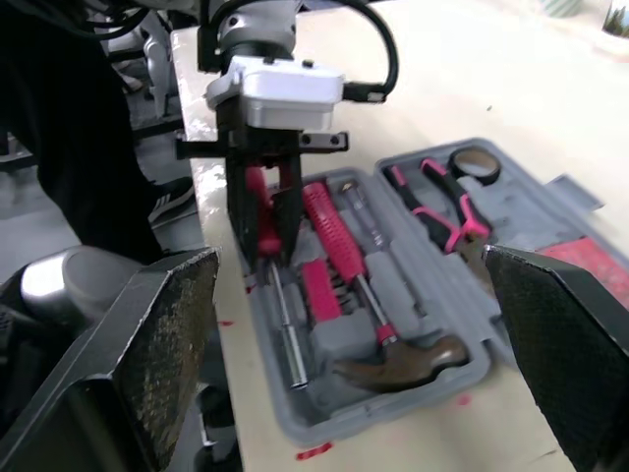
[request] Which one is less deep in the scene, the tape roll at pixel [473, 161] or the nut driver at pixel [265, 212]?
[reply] the nut driver
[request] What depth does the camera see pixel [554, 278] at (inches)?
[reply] 2.9 inches
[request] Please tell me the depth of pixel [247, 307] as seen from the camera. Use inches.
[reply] 10.1 inches
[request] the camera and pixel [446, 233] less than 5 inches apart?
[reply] nope
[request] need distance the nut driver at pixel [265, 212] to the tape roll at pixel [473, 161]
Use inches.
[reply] 7.8 inches
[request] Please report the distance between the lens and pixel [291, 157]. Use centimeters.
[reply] 24.0 centimeters
